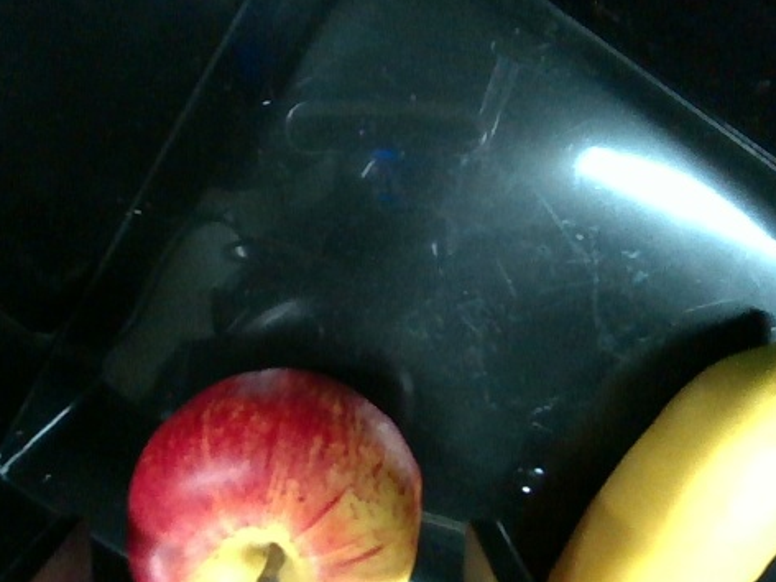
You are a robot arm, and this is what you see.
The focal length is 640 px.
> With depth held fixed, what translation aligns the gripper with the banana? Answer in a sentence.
Centering the claw on the banana means moving it 10.8 centimeters to the right and 1.9 centimeters up.
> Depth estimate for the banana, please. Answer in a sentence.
The banana has a depth from the camera of 15.6 centimeters.
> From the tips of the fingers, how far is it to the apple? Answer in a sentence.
The apple is located 3.9 centimeters from the end effector's fingertips.
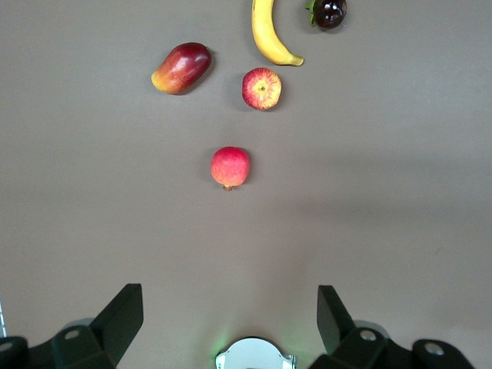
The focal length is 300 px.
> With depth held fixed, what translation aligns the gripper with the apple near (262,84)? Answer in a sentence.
Centering the claw on the apple near (262,84) means moving it 3.4 centimeters to the right and 21.1 centimeters up.
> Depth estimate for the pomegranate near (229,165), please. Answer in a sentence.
The pomegranate near (229,165) has a depth from the camera of 56.0 centimeters.
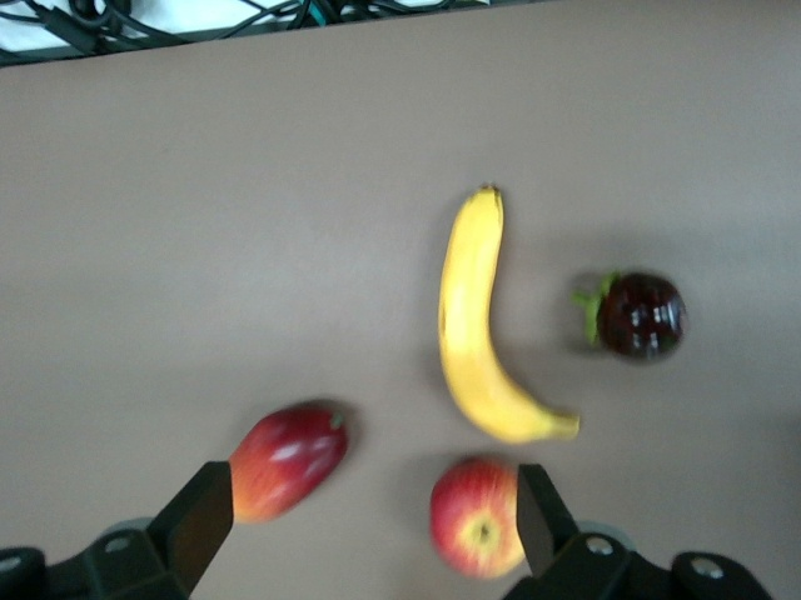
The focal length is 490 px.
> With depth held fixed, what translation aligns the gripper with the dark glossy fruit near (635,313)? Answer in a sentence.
Centering the claw on the dark glossy fruit near (635,313) means moving it 15.7 centimeters to the right and 4.5 centimeters up.
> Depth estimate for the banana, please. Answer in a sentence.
The banana has a depth from the camera of 33.9 centimeters.
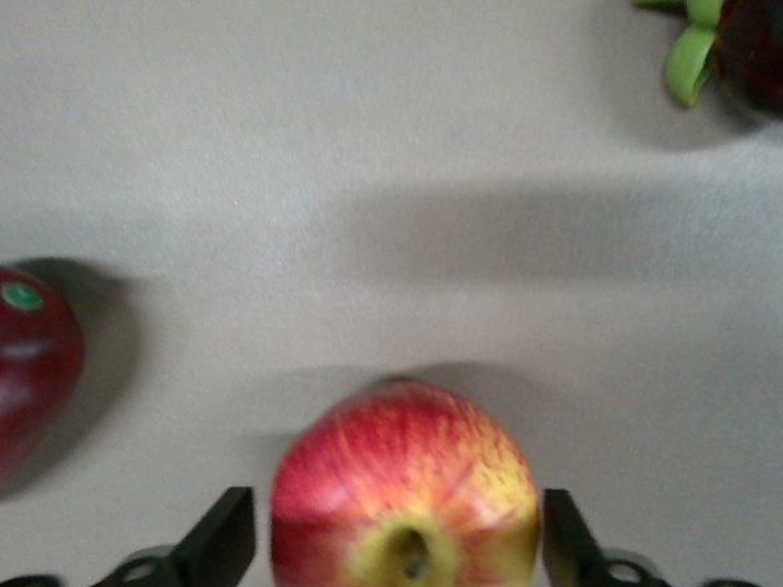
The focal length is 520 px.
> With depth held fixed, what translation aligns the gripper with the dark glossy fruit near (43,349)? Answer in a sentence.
Centering the claw on the dark glossy fruit near (43,349) means moving it 9.7 centimeters to the left and 5.7 centimeters up.
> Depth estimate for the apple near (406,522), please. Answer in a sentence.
The apple near (406,522) has a depth from the camera of 12.0 centimeters.
